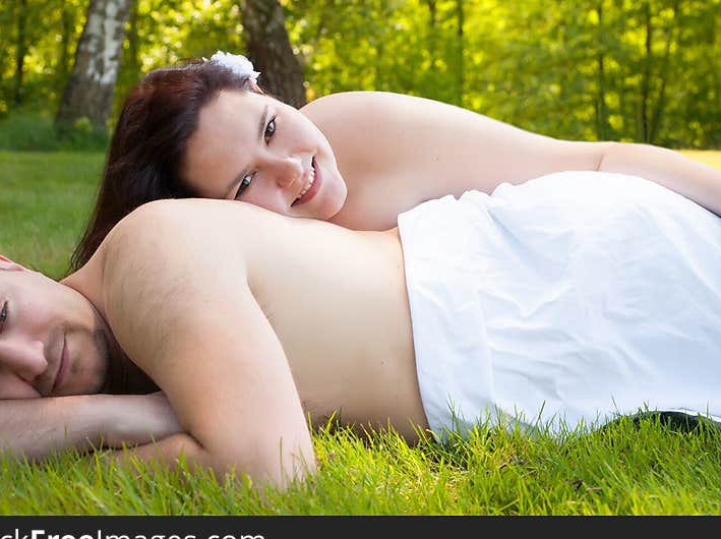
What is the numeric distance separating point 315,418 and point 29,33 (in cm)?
2237

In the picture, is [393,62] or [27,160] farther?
[393,62]

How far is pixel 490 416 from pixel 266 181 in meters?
0.91

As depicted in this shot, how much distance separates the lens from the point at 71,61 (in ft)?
80.6

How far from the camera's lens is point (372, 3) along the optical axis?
1955 cm

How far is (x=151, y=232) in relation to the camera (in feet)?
6.76

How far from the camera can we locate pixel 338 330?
7.34ft

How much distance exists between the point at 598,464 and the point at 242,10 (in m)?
10.7

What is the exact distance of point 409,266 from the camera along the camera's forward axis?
93.9 inches

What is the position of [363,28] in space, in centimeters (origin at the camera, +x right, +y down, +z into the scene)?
(6, -478, 1891)

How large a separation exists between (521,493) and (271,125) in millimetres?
1301

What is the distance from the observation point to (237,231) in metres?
2.17

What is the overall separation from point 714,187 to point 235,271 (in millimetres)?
1397

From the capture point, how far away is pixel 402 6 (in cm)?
2252

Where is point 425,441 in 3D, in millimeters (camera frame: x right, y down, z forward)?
(152, 403, 2240)

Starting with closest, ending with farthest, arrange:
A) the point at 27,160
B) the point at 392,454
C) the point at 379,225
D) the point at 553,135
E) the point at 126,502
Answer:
the point at 126,502 → the point at 392,454 → the point at 379,225 → the point at 27,160 → the point at 553,135

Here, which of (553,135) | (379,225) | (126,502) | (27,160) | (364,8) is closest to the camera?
(126,502)

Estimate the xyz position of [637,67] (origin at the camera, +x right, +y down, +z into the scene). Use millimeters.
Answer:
(7158, -5224, 24456)

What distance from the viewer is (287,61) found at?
12.0 meters

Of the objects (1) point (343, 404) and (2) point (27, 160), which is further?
(2) point (27, 160)

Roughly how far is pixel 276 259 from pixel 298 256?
2.7 inches

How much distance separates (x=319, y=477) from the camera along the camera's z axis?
74.0 inches

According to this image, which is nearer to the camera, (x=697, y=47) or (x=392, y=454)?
(x=392, y=454)
